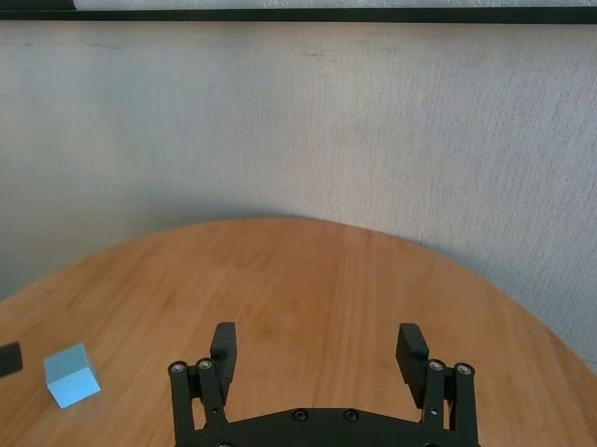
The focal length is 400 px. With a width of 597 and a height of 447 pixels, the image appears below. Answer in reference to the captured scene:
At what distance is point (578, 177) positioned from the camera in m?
0.370

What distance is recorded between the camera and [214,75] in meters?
0.486

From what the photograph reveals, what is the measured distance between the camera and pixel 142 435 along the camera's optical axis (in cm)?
28.4

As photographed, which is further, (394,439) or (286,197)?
(286,197)

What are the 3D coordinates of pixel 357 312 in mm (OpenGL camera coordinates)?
(57, -86, -381)

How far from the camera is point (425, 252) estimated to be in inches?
17.99

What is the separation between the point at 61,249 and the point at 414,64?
862 mm

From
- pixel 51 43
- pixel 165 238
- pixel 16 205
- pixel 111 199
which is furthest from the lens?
pixel 16 205

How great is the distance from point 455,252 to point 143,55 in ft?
1.523

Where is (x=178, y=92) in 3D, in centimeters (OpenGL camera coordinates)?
(-16.0, 17.3, -52.2)

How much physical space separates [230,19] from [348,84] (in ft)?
0.463

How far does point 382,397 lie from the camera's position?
0.304m

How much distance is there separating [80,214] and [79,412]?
22.73 inches

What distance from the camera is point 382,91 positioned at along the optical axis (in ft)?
1.341

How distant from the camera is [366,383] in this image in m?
0.315

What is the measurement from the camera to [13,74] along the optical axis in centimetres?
64.0

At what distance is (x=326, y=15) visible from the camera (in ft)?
1.217

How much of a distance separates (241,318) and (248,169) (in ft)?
0.750

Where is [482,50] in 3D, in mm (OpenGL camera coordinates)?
(162, 153, -352)

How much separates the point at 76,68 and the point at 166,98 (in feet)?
0.534

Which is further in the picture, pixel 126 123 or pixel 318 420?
pixel 126 123

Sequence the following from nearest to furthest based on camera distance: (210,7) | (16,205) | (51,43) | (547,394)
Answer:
1. (547,394)
2. (210,7)
3. (51,43)
4. (16,205)
